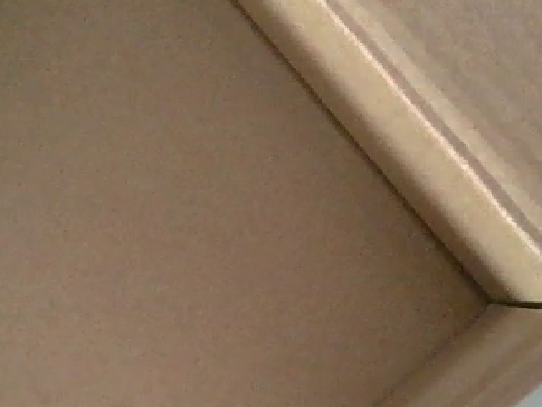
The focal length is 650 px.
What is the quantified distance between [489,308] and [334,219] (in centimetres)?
3.9

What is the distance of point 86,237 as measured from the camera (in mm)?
156

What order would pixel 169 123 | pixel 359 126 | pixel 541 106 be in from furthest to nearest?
pixel 169 123 → pixel 359 126 → pixel 541 106

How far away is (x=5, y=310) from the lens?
0.513 ft

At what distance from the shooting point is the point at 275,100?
153 millimetres

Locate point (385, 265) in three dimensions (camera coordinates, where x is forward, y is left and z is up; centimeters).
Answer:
(14.3, -2.6, -1.4)

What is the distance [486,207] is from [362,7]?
0.117 ft

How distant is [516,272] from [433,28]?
42mm

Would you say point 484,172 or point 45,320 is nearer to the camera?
point 484,172

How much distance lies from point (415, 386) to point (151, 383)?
6.0 cm

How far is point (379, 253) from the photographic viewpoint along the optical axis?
14.4cm

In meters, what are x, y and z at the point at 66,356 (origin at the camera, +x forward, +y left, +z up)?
(0.151, 0.048, -0.036)

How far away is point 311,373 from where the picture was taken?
0.141 meters

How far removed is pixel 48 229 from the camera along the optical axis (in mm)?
158

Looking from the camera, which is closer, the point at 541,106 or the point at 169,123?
the point at 541,106

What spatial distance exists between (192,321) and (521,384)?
77 millimetres

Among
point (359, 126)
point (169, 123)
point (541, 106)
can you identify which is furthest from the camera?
point (169, 123)

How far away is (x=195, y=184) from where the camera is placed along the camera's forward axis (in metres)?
0.153

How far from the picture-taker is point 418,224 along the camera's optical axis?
0.470 ft

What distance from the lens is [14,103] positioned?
0.164 metres

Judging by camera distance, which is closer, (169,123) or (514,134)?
(514,134)

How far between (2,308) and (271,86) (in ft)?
0.272

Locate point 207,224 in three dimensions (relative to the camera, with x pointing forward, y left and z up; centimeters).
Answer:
(15.1, 1.4, -0.5)
